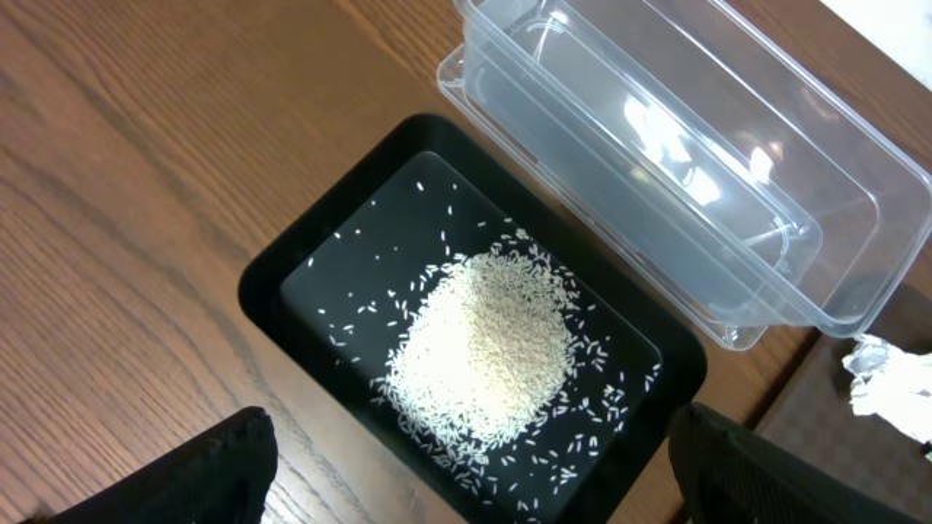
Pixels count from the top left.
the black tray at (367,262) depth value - 13.4 inches
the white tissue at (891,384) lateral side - right
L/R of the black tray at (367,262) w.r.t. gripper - left
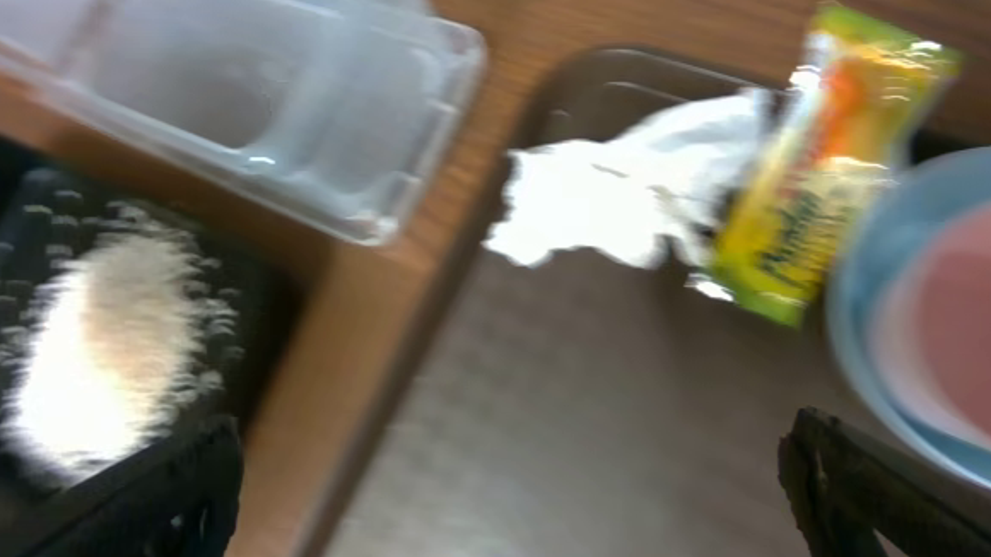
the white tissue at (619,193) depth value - 9.9 inches
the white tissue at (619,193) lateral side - right
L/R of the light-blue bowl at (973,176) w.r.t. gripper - right
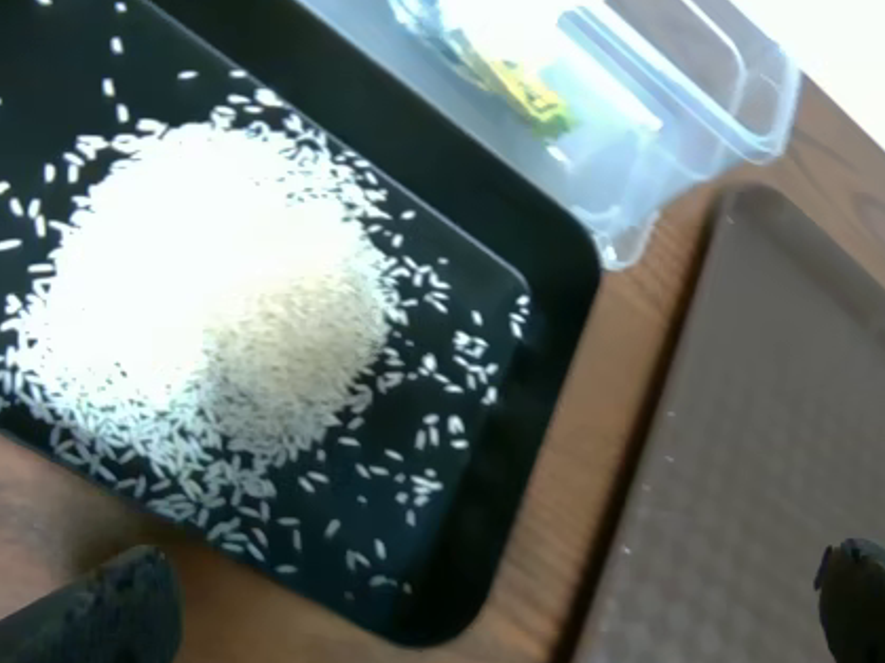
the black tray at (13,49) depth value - 9.4 inches
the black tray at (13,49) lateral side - left
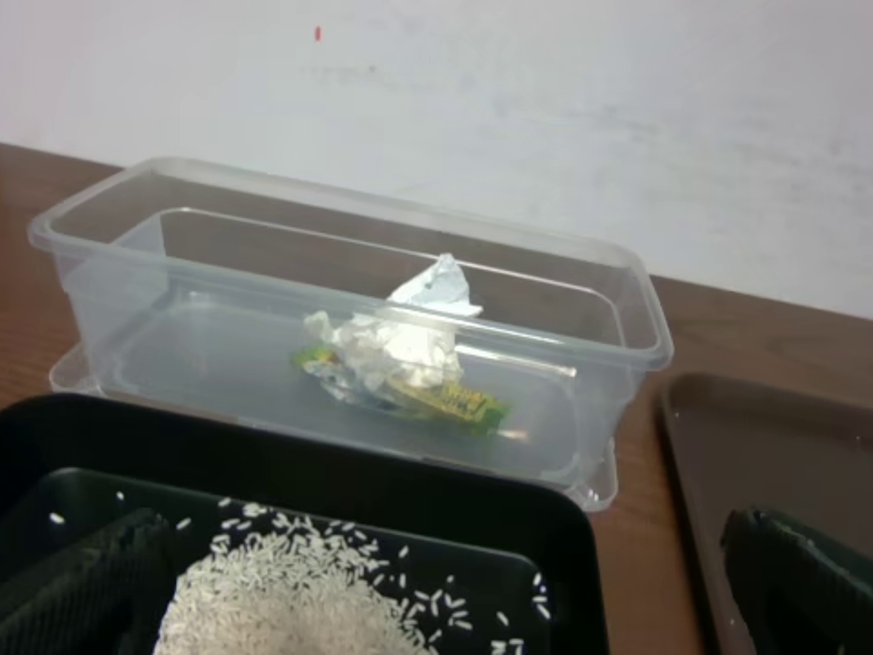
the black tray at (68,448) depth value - 11.1 inches
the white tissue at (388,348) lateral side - left
